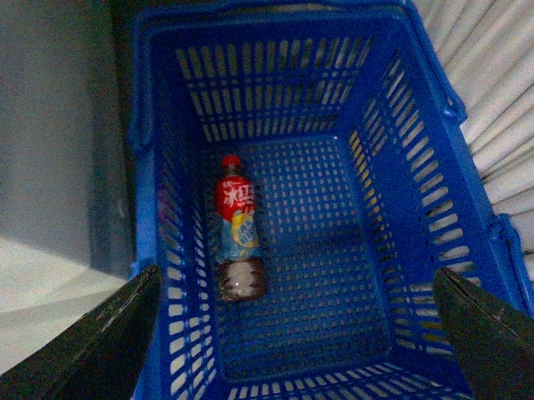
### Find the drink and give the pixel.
column 235, row 230

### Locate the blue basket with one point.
column 400, row 209

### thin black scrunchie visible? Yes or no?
No.

